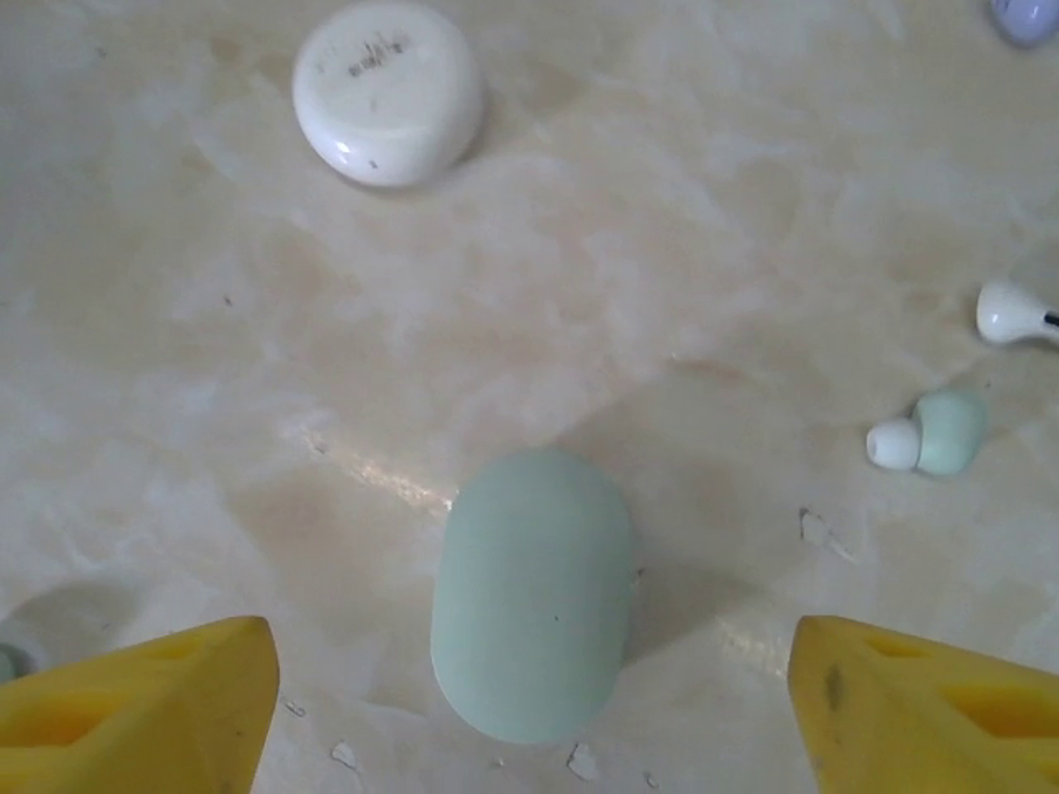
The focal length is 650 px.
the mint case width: 4.7 centimeters.
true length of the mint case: 6.9 centimeters.
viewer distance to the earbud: 15.3 centimeters.
